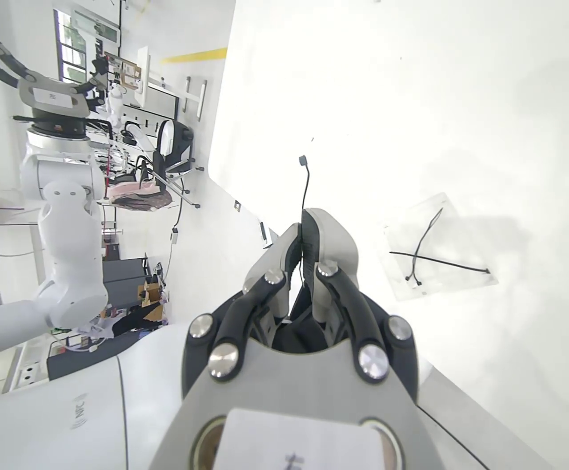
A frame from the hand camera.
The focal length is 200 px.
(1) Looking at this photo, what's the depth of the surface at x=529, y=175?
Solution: The surface at x=529, y=175 sits about 18.1 cm away.
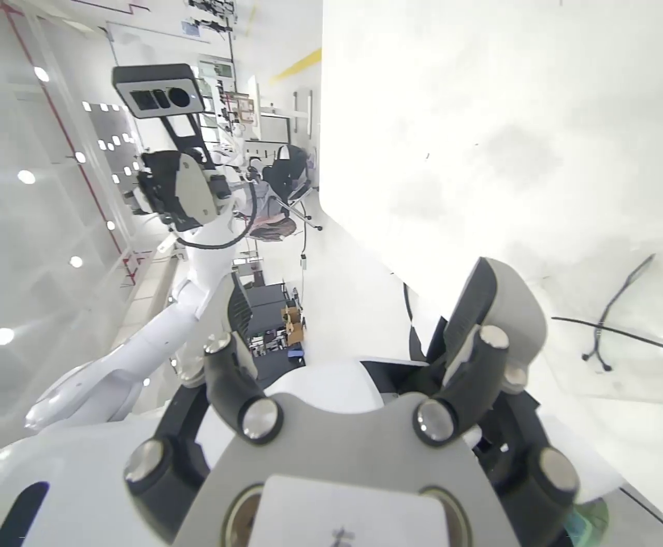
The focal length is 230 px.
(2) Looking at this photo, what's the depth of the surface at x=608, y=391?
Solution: The surface at x=608, y=391 sits about 18.3 cm away.
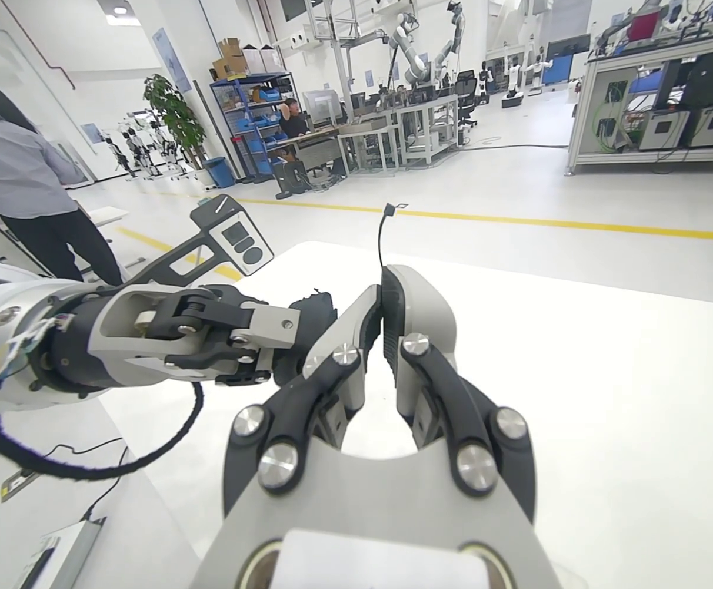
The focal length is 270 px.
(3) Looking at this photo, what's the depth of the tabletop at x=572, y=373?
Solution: The tabletop at x=572, y=373 sits about 32.8 cm away.
